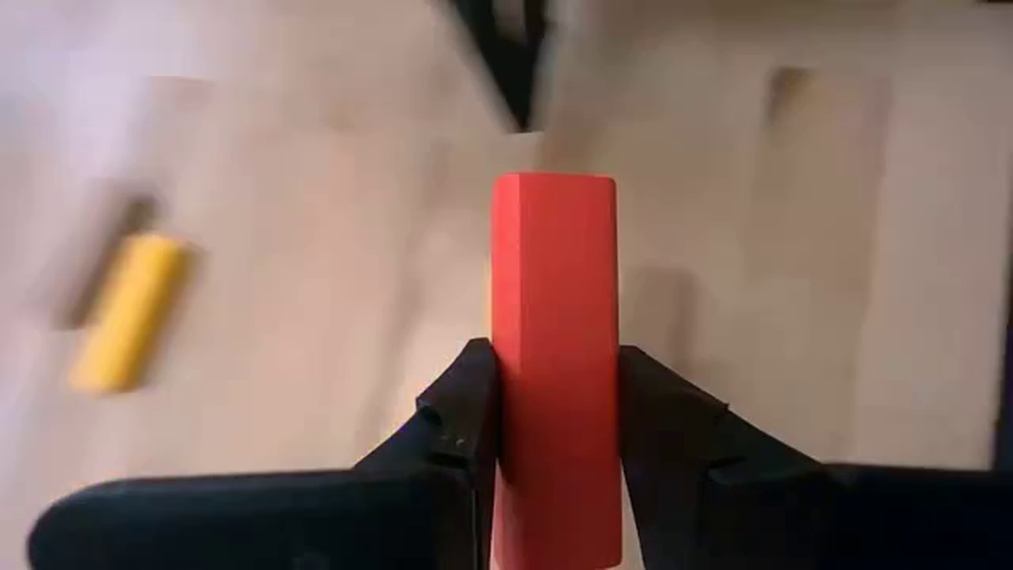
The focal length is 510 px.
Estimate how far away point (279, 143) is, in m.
0.27
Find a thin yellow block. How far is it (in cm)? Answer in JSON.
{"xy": [135, 298], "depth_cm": 25.4}
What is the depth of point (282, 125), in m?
0.28
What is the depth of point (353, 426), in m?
0.23
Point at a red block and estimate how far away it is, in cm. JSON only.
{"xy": [557, 523], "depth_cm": 9.1}
